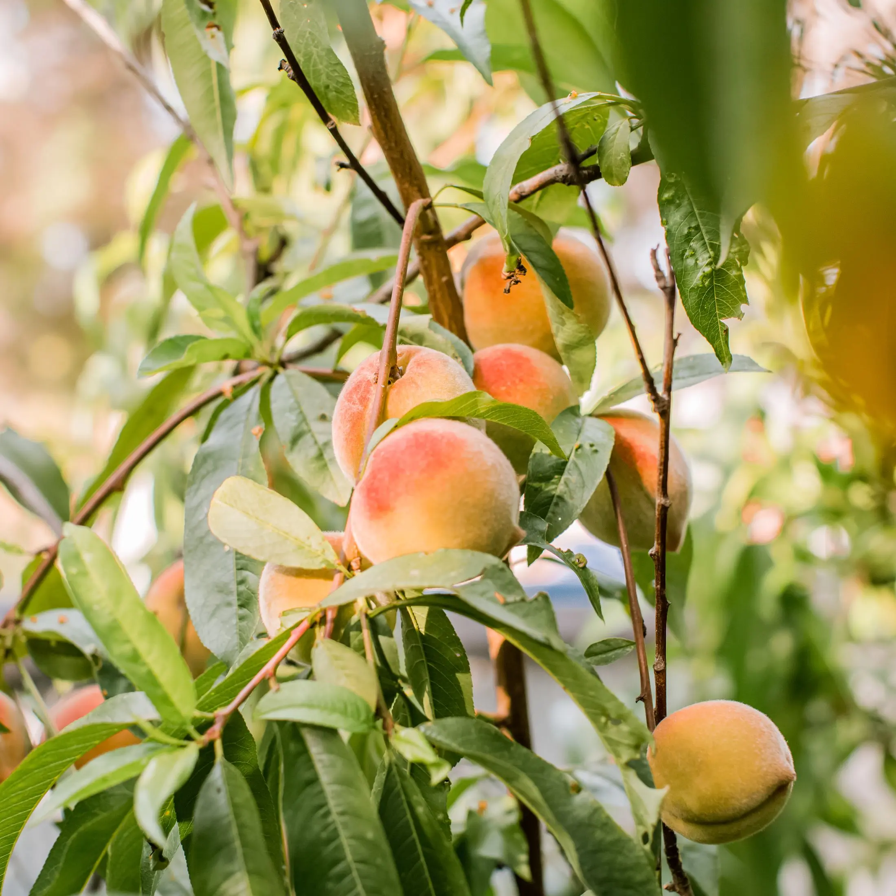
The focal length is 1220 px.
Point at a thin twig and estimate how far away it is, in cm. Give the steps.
Position in the image: (633, 606)
Edges: (608, 471), (651, 729)
Size in the image = √((651 − 608)² + (729 − 471)²) = 262 px
Real size ≈ 10.4 cm
Distance = focal length × real size / size in the image = 1220 × 10.4 / 262 = 48.4 cm
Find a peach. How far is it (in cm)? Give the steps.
Position in the image: (435, 494)
Edges: (351, 504), (516, 483)
Size in the image = √((516 − 351)² + (504 − 483)²) = 166 px
Real size ≈ 5.6 cm
Distance = focal length × real size / size in the image = 1220 × 5.6 / 166 = 41.2 cm
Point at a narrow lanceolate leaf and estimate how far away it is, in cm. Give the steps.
Position in the image: (205, 553)
Edges: (216, 655), (229, 405)
Size in the image = √((229 − 216)² + (655 − 405)²) = 250 px
Real size ≈ 10.6 cm
Distance = focal length × real size / size in the image = 1220 × 10.6 / 250 = 51.7 cm
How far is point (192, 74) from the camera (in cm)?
57.4
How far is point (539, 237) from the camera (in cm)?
49.0
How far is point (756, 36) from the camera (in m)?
0.277
